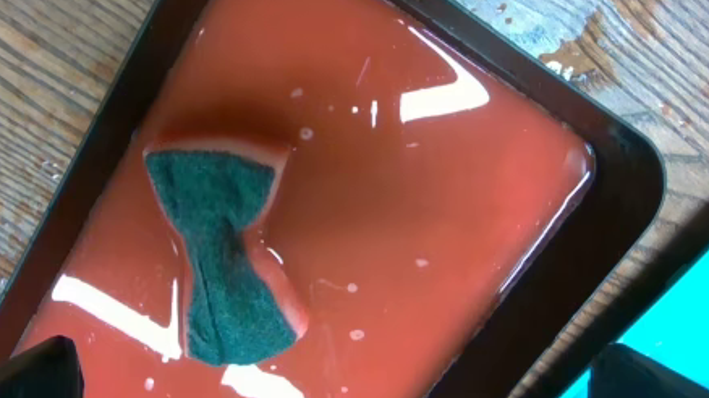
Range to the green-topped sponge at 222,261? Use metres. 0.199 metres.
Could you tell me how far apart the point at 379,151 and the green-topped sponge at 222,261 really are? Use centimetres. 7.7 centimetres.
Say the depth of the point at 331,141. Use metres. 0.217 metres.
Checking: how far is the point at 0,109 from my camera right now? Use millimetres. 206 millimetres.
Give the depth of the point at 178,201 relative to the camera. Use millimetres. 195 millimetres.
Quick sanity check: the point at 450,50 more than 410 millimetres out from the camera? Nope.
